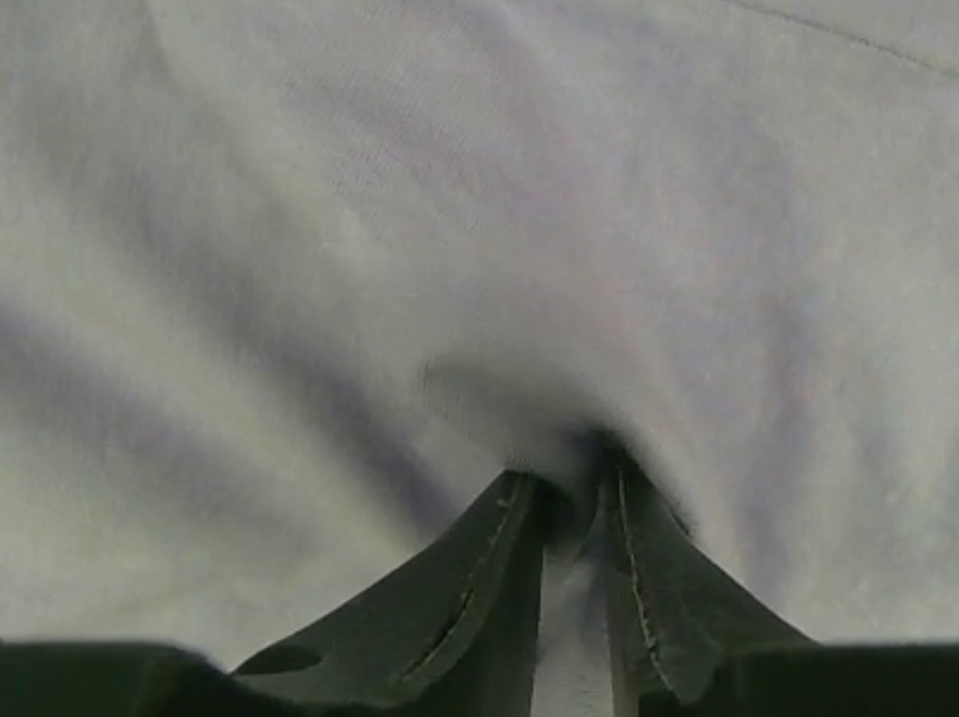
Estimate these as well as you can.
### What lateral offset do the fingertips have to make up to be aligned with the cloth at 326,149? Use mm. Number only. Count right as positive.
-36

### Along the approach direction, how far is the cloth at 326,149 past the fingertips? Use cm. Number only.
3.2

